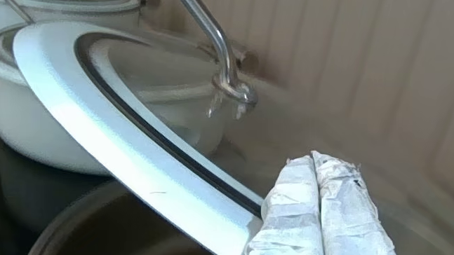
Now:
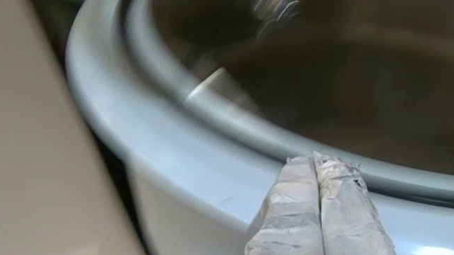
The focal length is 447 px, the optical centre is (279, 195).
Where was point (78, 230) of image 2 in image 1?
out of view
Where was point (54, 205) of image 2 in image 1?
out of view
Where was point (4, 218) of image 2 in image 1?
out of view
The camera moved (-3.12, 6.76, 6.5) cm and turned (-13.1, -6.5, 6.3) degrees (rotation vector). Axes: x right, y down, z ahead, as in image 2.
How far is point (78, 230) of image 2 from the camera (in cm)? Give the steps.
Match in image 1: out of view, so can't triangulate
Depth ≈ 27.9 cm
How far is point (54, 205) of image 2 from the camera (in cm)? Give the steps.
Match in image 1: out of view, so can't triangulate
Depth ≈ 29.0 cm
